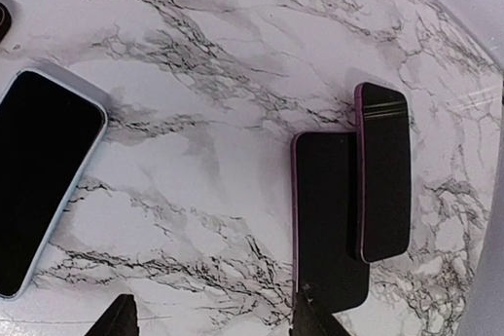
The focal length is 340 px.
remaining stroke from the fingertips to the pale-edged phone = 9.9 centimeters
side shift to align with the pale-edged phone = Left by 12.4 centimeters
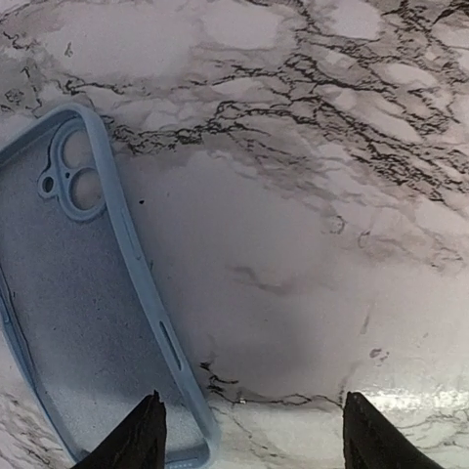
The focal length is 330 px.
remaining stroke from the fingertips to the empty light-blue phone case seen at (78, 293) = 3.6 centimeters
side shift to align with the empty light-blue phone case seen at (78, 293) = Left by 6.9 centimeters
